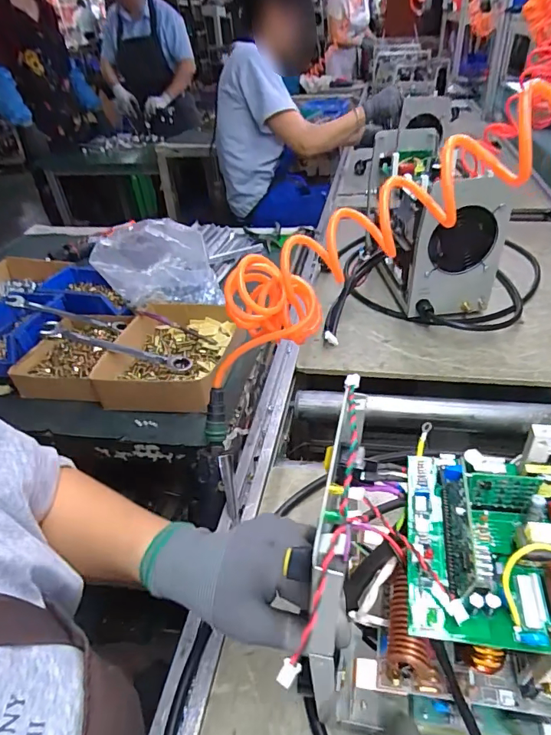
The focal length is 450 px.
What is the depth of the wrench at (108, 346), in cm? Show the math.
Opposite edges: (44, 331), (191, 368)
Physical span parallel to the image plane ~ 22.4 cm
Apparent span = sqrt((191 - 44)**2 + (368 - 331)**2) = 152 px
Depth = focal length * physical span / apparent span = 450 * 22.4 / 152 = 66.3 cm
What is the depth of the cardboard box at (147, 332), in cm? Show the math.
Opposite edges: (90, 380), (244, 333)
Physical span parallel to the image plane ~ 24.7 cm
Apparent span = sqrt((244 - 90)**2 + (380 - 333)**2) = 161 px
Depth = focal length * physical span / apparent span = 450 * 24.7 / 161 = 69.0 cm
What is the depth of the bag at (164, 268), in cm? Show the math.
Opposite edges: (89, 263), (208, 258)
Physical span parallel to the image plane ~ 19.9 cm
Apparent span = sqrt((208 - 89)**2 + (263 - 258)**2) = 119 px
Depth = focal length * physical span / apparent span = 450 * 19.9 / 119 = 75.3 cm
